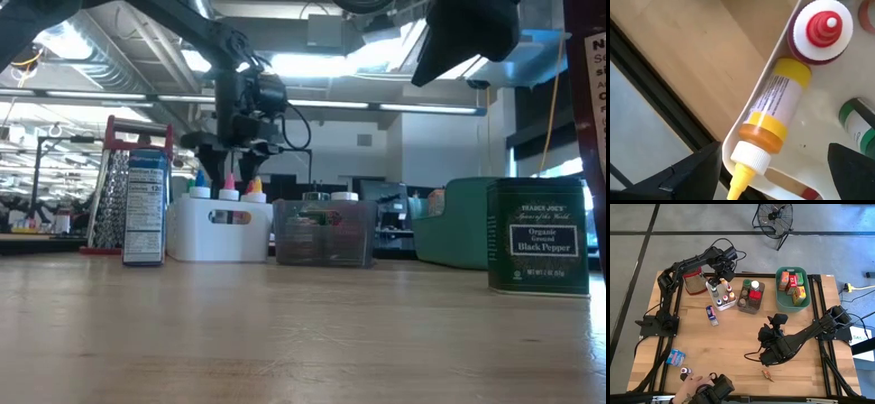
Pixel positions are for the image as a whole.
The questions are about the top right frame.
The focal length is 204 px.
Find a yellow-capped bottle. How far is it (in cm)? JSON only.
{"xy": [771, 112], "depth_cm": 14.4}
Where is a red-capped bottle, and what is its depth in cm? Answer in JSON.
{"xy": [822, 30], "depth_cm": 8.9}
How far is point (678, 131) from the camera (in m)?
0.21
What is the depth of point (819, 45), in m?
0.09
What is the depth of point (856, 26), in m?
0.17
